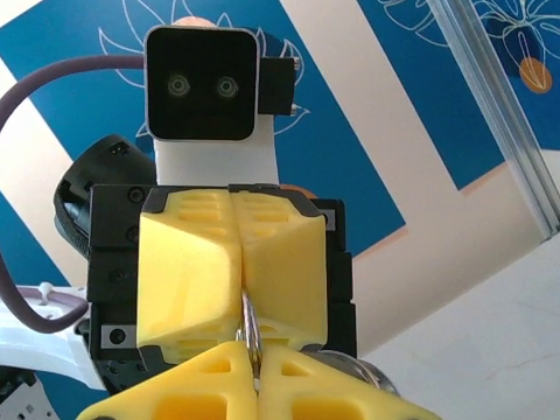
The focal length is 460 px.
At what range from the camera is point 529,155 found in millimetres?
799

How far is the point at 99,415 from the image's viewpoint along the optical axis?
0.063 meters

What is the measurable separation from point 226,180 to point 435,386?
1.851 ft

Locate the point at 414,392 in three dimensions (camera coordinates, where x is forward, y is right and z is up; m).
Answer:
(0.641, 0.184, -0.250)

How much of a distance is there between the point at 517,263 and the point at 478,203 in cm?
11.8

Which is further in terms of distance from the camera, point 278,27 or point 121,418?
point 278,27

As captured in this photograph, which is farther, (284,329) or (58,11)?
(58,11)

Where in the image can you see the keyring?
(251,334)

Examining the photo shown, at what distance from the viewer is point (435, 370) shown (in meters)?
0.659

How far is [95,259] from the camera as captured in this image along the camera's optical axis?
6.54 inches

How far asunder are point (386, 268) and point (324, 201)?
656 mm

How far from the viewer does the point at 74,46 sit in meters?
0.680

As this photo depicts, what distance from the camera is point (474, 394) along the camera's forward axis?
1.926 ft

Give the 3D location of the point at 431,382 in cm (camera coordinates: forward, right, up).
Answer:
(64.3, 20.7, -23.6)

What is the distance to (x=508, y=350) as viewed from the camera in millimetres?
621

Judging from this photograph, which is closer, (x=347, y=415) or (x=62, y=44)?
(x=347, y=415)

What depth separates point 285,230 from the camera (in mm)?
110

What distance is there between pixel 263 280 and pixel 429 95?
75.5 cm
